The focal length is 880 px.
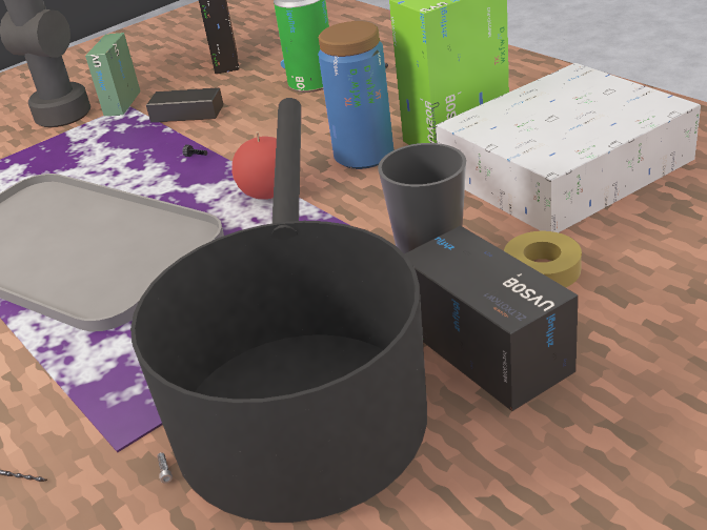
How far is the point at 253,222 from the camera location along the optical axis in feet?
2.992

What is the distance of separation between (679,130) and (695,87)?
1.701m

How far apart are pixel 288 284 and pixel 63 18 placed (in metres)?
0.633

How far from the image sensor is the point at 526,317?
2.044 feet

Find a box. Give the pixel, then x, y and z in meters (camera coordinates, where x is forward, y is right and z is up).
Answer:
(113, 74), at (1.150, -0.317, 0.252)

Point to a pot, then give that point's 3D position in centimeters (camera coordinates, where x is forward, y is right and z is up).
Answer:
(285, 341), at (74.1, -5.7, -6.4)

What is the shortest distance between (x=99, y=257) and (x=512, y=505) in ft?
1.644

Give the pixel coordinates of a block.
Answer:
(185, 105)

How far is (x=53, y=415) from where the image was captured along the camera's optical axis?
709mm

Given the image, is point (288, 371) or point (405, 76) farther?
point (405, 76)

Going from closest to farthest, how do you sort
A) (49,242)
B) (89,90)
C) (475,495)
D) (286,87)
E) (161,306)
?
(475,495) < (161,306) < (49,242) < (286,87) < (89,90)

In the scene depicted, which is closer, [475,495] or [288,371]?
[475,495]

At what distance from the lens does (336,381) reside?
0.530 metres

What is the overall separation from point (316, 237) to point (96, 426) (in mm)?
230

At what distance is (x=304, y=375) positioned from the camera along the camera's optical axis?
70.3 cm

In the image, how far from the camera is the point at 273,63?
4.156 feet

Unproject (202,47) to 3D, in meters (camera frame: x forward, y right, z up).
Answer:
(1.357, -0.234, 0.337)

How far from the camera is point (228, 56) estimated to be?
124.9 cm

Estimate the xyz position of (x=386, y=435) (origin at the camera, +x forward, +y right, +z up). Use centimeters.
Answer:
(58.2, 2.2, -11.3)

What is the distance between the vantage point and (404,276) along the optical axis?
25.01 inches
